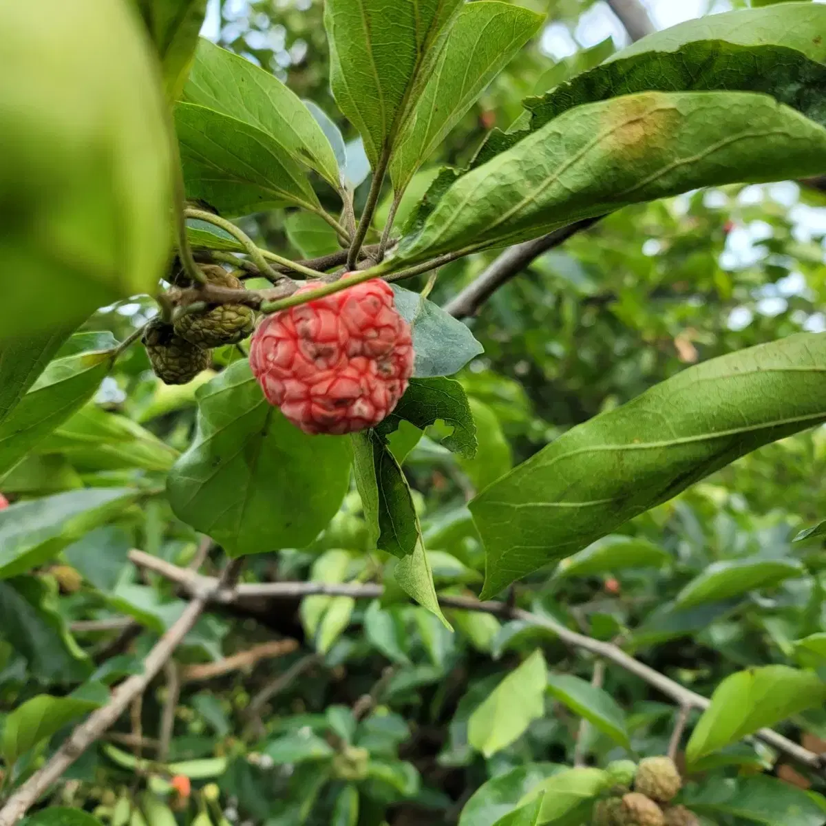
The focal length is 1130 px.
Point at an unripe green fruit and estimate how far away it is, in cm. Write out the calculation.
Position in the image: (218, 316)
Opposite edges: (202, 346), (238, 278)
Size in pixels = √((238 - 202)² + (346 - 278)²) = 77 px
True size ≈ 1.2 cm
Distance from the camera = focal length × true size / size in pixels = 1130 × 1.2 / 77 = 17.6 cm
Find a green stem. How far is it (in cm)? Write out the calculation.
Position in the image: (250, 245)
Opposite edges: (186, 209), (319, 277)
Size in pixels = √((319 - 186)² + (277 - 209)²) = 149 px
True size ≈ 2.2 cm
Distance from the camera = focal length × true size / size in pixels = 1130 × 2.2 / 149 = 16.7 cm
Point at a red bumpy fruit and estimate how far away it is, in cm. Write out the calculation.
Position in the image: (335, 359)
Opposite edges: (261, 385), (409, 330)
Size in pixels = √((409 - 261)² + (385 - 330)²) = 158 px
True size ≈ 2.4 cm
Distance from the camera = focal length × true size / size in pixels = 1130 × 2.4 / 158 = 17.2 cm
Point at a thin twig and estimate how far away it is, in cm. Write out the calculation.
Position in the image: (368, 207)
Opposite edges: (348, 268), (388, 143)
Size in pixels = √((388 - 348)² + (268 - 143)²) = 131 px
True size ≈ 2.1 cm
Distance from the camera = focal length × true size / size in pixels = 1130 × 2.1 / 131 = 18.1 cm
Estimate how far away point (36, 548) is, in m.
0.25
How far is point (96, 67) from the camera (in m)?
0.11
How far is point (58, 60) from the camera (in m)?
0.11
